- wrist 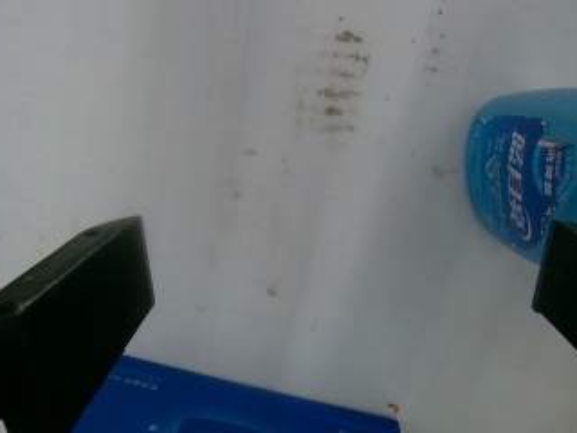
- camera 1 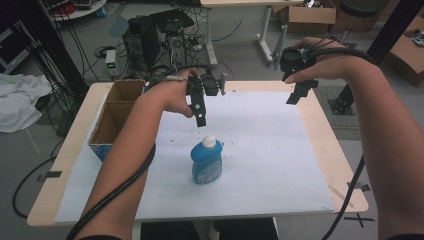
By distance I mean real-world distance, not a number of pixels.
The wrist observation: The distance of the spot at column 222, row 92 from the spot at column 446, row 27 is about one hundred forty-four millimetres.
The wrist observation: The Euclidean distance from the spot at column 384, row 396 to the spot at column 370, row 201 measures one hundred fifty-six millimetres.
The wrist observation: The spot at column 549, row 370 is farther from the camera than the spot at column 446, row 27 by fifty millimetres.
